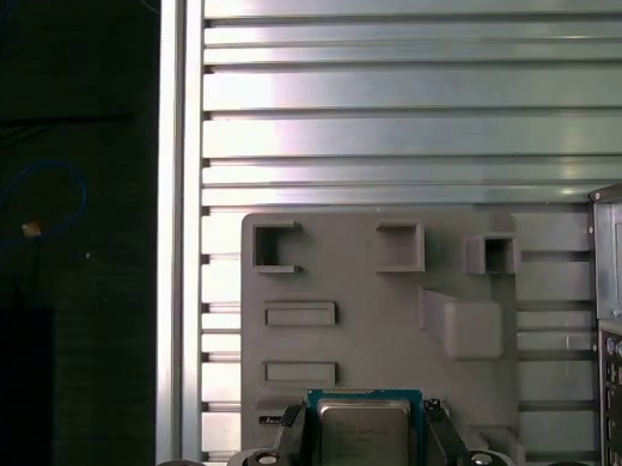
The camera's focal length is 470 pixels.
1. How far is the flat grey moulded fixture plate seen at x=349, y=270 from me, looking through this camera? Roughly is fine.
From where the picture was taken, the flat grey moulded fixture plate seen at x=349, y=270 is about 38 cm away.
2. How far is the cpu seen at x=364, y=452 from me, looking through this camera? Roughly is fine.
From where the picture was taken, the cpu seen at x=364, y=452 is about 15 cm away.
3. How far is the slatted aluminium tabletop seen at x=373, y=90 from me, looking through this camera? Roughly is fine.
From where the picture was taken, the slatted aluminium tabletop seen at x=373, y=90 is about 39 cm away.
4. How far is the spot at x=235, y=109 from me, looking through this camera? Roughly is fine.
From where the picture was taken, the spot at x=235, y=109 is about 40 cm away.
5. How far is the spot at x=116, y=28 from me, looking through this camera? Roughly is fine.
From where the picture was taken, the spot at x=116, y=28 is about 132 cm away.
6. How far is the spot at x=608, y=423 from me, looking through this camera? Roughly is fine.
From where the picture was taken, the spot at x=608, y=423 is about 34 cm away.
